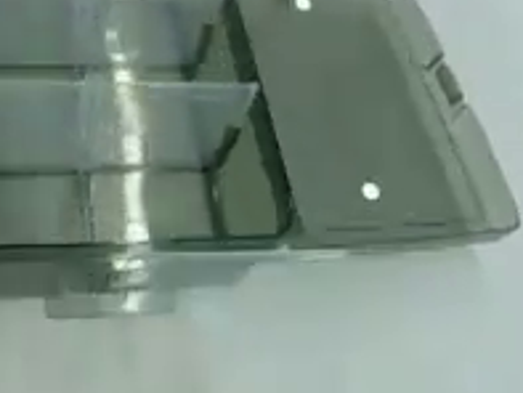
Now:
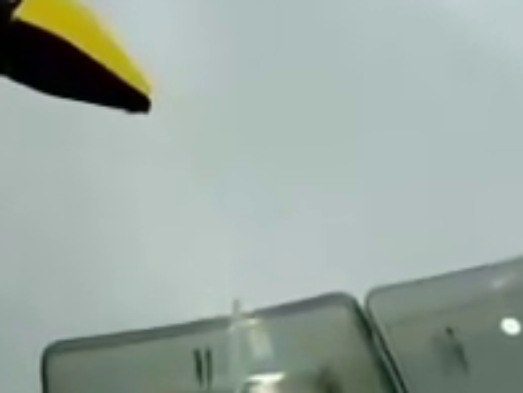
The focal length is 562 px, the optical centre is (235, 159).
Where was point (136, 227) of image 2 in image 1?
out of view
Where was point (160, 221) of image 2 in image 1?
out of view
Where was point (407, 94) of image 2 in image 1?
out of view
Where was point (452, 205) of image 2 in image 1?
out of view
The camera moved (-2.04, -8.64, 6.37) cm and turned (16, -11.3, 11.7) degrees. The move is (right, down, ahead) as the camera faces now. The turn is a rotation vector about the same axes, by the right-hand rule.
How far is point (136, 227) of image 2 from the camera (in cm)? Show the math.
In image 1: out of view, so can't triangulate
Depth ≈ 28.6 cm
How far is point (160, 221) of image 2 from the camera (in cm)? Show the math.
In image 1: out of view, so can't triangulate
Depth ≈ 28.8 cm
